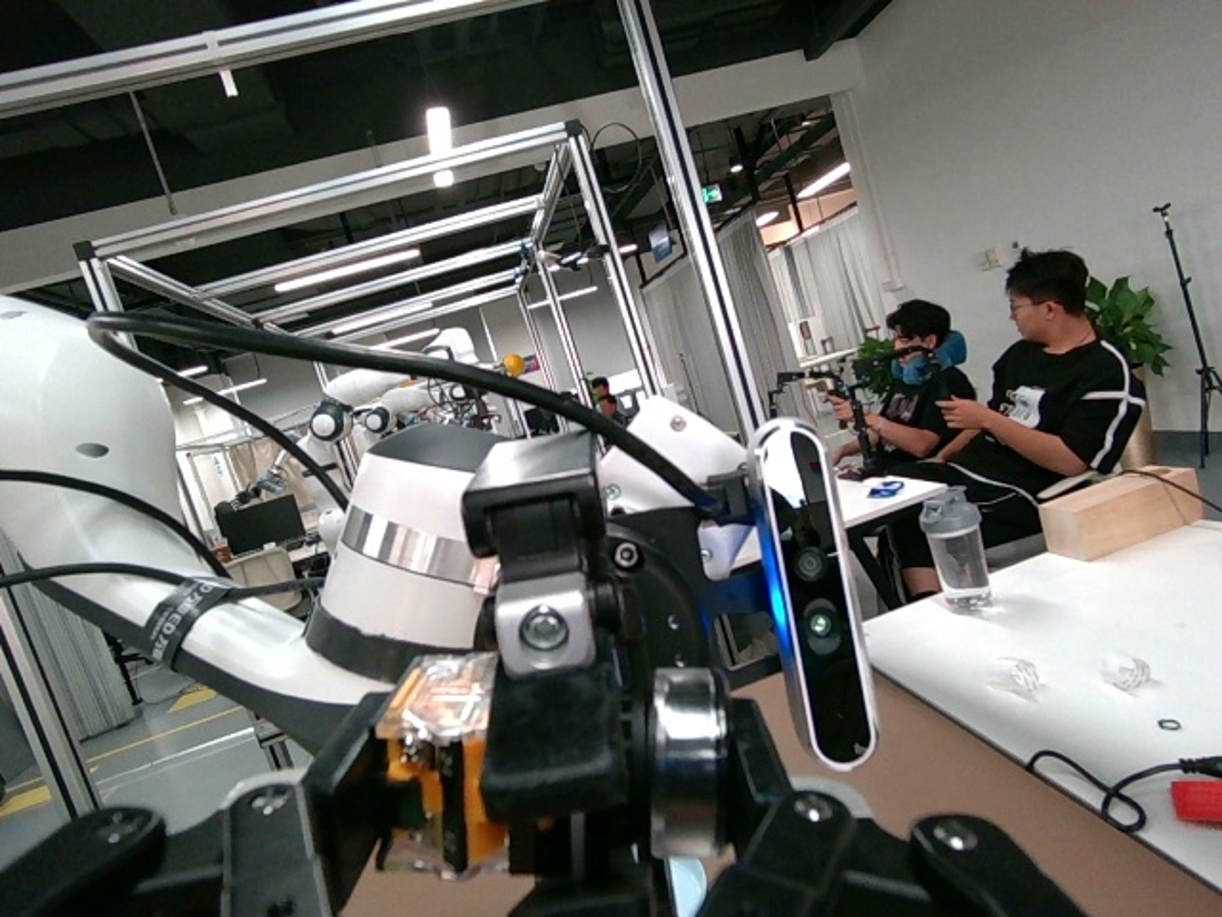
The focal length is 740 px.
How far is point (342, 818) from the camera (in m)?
0.12
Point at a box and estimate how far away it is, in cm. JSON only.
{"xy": [1117, 514], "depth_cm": 128.9}
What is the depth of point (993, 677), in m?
1.02
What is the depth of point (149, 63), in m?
1.02
